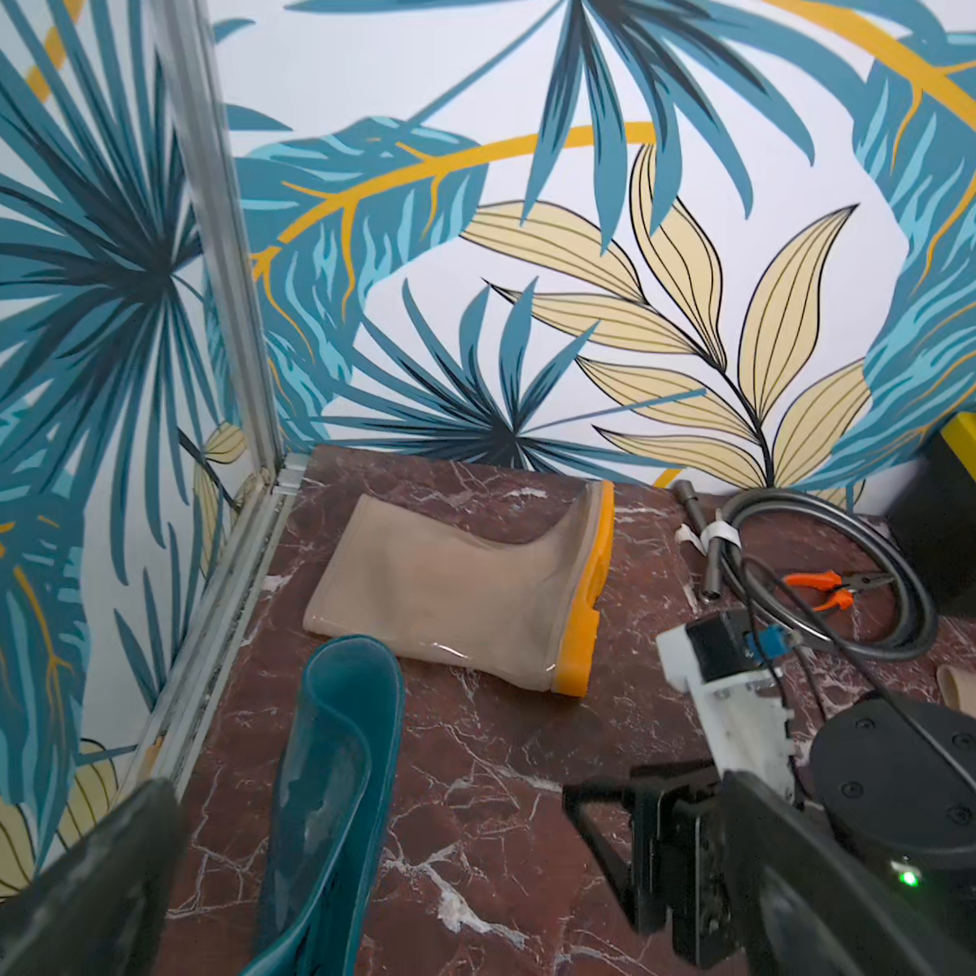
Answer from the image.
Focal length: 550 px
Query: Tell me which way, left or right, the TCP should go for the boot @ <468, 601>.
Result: Right.
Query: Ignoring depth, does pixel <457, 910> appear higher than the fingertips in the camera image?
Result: No.
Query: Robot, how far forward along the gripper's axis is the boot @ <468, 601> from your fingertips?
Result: 0.370 m.
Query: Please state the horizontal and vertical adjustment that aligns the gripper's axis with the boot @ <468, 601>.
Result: 0.022 m right, 0.250 m down.
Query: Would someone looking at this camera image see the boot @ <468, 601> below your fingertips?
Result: No.
